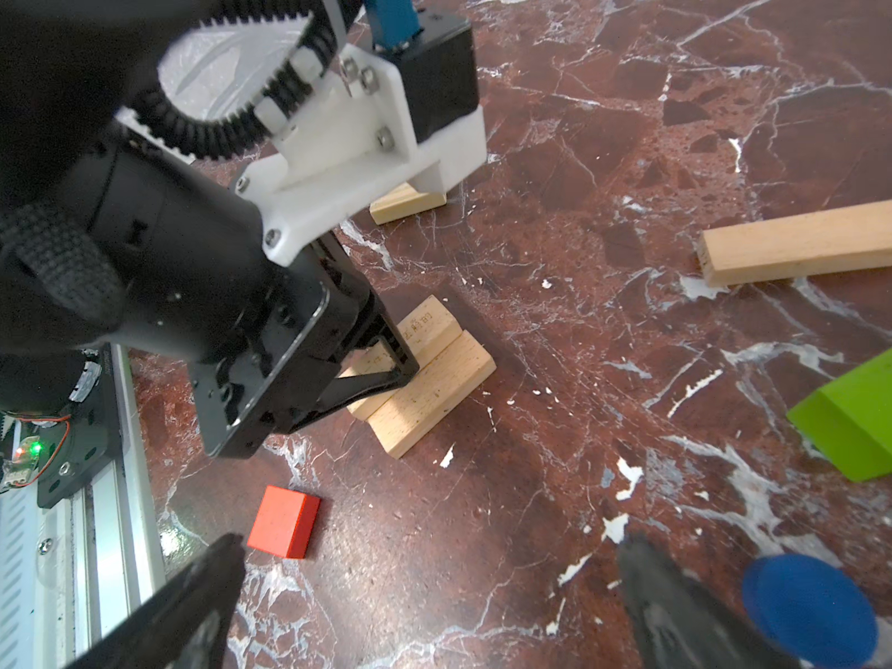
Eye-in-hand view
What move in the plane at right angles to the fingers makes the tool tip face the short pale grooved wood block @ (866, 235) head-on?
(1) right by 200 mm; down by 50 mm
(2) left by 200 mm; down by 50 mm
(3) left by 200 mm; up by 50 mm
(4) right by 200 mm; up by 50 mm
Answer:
(4) right by 200 mm; up by 50 mm
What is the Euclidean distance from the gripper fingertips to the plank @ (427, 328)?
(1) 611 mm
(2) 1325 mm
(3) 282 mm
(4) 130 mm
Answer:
(4) 130 mm
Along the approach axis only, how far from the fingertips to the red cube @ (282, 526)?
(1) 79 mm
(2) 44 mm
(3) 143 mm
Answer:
(1) 79 mm
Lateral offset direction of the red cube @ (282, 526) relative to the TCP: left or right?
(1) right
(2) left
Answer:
(2) left
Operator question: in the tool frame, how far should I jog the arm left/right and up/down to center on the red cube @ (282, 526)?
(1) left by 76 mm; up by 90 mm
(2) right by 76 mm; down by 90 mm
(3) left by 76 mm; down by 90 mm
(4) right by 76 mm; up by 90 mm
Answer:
(3) left by 76 mm; down by 90 mm
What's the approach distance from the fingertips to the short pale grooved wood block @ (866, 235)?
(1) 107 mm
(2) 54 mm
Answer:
(1) 107 mm
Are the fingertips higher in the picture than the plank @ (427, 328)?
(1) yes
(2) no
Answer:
(2) no
